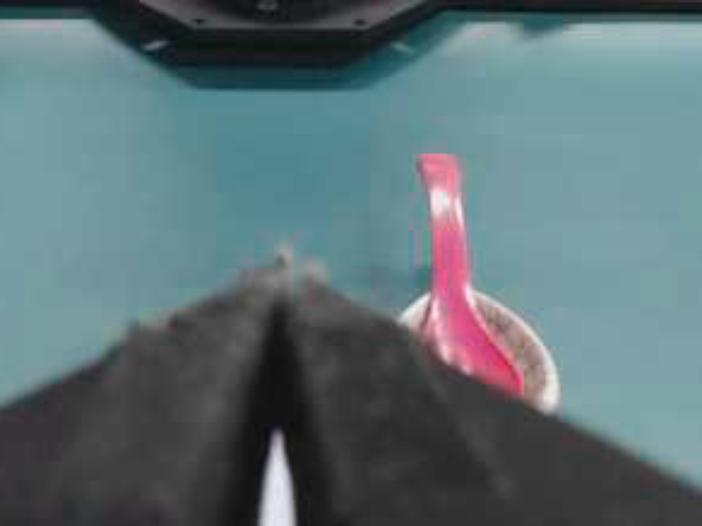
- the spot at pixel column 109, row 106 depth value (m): 0.711
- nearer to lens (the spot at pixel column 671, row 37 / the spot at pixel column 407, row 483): spot at pixel column 407, row 483
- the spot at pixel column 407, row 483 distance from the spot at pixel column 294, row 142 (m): 0.625
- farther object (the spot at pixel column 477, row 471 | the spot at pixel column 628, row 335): spot at pixel column 628, row 335
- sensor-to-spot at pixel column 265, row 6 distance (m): 0.751
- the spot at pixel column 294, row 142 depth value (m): 0.694
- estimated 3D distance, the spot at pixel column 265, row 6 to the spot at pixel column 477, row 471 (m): 0.692
